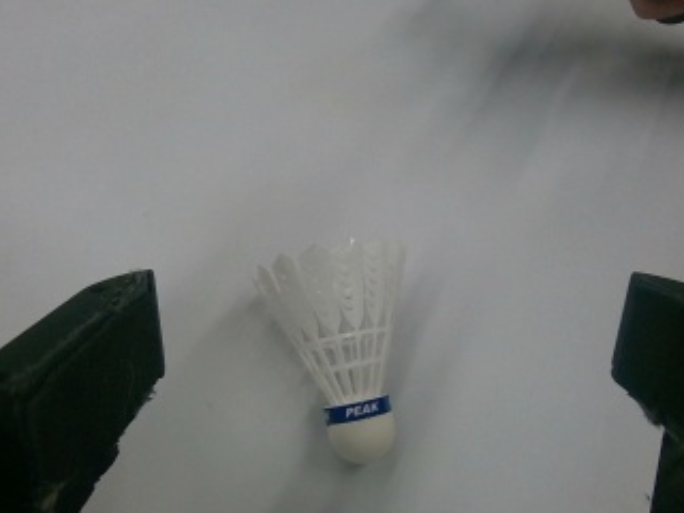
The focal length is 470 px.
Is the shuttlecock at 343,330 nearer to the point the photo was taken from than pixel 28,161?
yes

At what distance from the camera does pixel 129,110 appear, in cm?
27.7 cm

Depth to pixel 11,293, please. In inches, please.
8.4 in

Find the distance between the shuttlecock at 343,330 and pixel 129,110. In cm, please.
20.1 cm

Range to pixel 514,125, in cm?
28.4 cm

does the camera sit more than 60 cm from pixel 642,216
no

